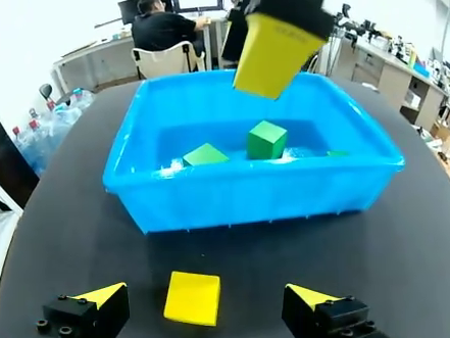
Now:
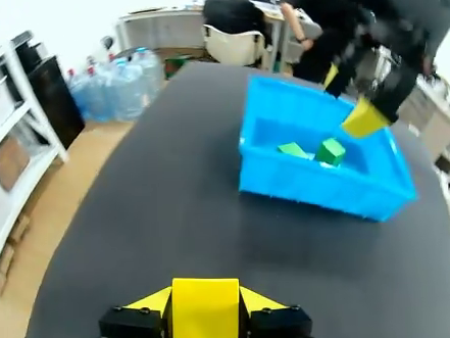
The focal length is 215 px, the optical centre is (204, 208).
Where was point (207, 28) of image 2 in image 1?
[136, 51]
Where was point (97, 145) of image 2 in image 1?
hidden
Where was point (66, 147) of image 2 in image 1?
[23, 208]
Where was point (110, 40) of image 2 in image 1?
[49, 88]
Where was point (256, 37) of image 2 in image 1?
[185, 47]
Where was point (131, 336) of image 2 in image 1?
on the gripper
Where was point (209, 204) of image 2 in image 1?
[112, 260]
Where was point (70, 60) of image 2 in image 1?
[13, 118]
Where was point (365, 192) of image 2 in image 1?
[328, 181]
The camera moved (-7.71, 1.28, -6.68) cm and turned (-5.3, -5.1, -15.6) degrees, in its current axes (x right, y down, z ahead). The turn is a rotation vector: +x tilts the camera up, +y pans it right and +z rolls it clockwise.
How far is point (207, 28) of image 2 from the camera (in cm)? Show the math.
Match in image 1: (136, 51)
Lens distortion: too large to triangulate
Depth ≈ 109.6 cm
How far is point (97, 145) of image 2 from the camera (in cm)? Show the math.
Match in image 1: hidden, so can't triangulate
Depth ≈ 131.2 cm
